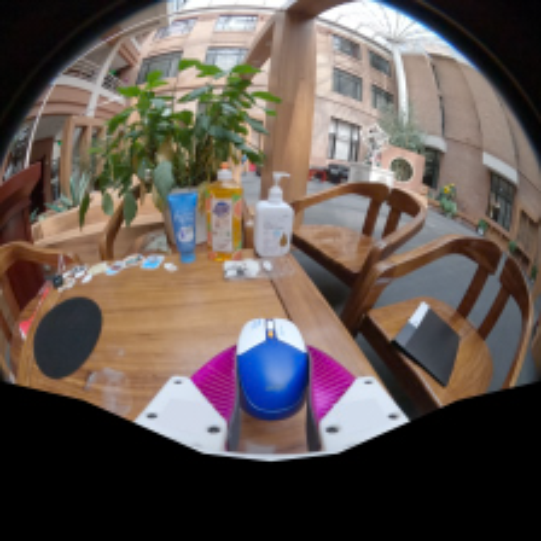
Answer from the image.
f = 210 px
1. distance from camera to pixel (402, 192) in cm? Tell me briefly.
Roughly 100.0 centimetres from the viewpoint.
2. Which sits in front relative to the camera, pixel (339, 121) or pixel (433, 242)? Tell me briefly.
Pixel (433, 242), it seems.
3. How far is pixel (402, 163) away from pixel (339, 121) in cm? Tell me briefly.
roughly 252.5 centimetres
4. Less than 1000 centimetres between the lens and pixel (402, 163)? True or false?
true
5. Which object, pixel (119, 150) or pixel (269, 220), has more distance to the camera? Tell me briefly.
My answer is pixel (119, 150).
